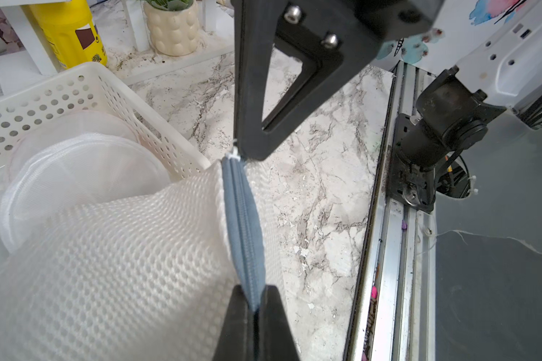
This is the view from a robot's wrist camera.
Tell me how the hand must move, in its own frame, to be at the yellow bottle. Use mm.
268 left; 99 up; 333 forward
